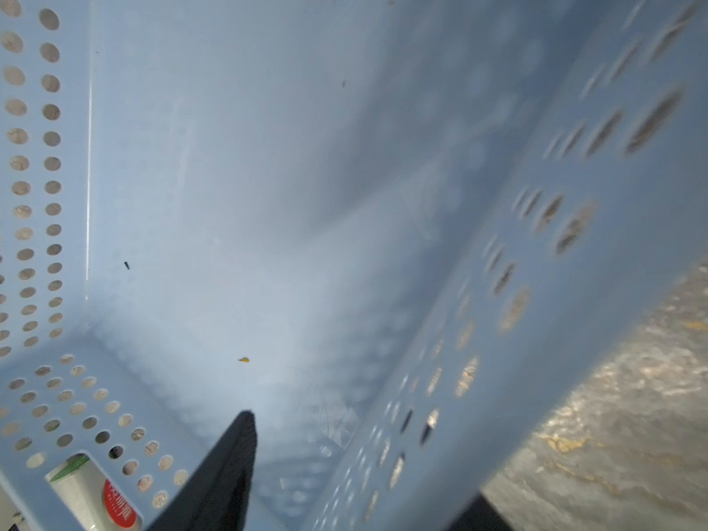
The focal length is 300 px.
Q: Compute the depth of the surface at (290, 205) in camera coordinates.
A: 13.3 cm.
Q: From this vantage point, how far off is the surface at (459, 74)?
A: 10.2 cm.
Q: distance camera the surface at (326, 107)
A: 11.8 cm.
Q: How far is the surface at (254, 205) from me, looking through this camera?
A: 14.0 cm.
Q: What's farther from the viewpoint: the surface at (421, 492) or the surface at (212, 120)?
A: The surface at (212, 120).
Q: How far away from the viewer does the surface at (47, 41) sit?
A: 13.8 cm.
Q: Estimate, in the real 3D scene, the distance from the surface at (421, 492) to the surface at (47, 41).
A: 24.4 cm.
